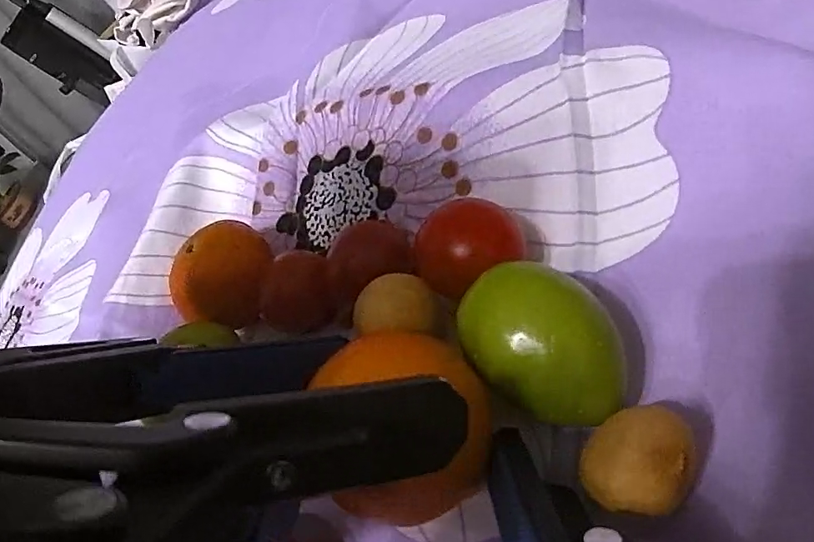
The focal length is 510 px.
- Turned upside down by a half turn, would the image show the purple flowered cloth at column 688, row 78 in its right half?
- no
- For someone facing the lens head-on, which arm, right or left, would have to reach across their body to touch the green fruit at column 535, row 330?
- right
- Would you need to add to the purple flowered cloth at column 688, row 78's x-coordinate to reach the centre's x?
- no
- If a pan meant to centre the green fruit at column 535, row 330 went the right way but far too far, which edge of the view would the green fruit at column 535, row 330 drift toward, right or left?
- left
